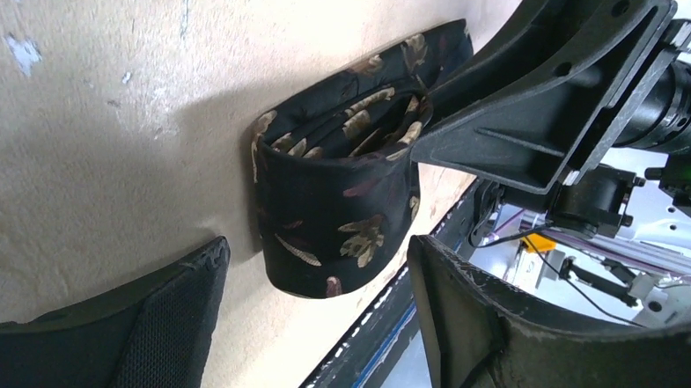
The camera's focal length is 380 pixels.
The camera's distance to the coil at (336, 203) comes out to 6 in.
